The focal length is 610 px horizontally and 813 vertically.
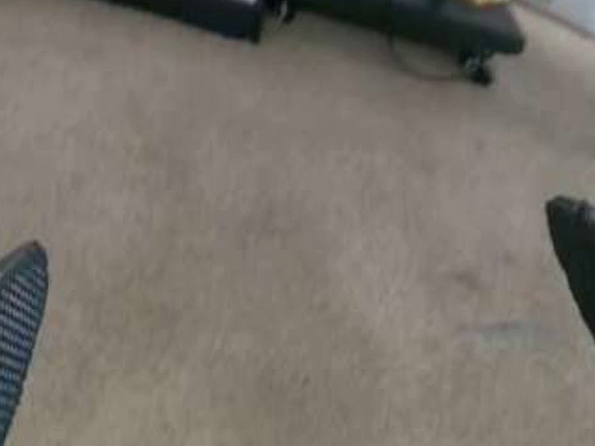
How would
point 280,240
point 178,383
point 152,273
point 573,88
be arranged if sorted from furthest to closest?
point 573,88 → point 280,240 → point 152,273 → point 178,383

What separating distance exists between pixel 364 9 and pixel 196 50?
262 mm

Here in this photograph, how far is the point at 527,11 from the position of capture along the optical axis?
1261 mm

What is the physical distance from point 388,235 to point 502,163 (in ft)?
0.824

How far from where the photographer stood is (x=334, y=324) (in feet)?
1.845

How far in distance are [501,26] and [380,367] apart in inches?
21.89

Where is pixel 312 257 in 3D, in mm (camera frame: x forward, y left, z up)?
(612, -14, -27)

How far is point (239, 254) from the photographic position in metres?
0.587

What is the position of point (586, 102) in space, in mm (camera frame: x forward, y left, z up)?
(1038, -475, 149)

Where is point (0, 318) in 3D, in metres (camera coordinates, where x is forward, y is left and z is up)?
(0.094, 0.048, -0.012)

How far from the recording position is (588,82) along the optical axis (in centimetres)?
109.4

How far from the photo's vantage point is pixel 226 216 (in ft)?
2.023

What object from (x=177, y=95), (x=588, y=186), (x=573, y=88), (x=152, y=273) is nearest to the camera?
(x=152, y=273)

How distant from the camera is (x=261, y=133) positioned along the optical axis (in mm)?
729

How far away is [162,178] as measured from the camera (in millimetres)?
627

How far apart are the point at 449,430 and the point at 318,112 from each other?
1.229 feet

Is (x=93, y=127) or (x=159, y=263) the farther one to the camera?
(x=93, y=127)

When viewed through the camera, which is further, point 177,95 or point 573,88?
point 573,88

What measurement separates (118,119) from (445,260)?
37.9cm

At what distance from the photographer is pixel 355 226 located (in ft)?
2.177

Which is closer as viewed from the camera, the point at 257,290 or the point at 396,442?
the point at 396,442

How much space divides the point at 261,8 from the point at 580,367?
51.8 centimetres

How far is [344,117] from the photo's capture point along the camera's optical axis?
0.801 metres
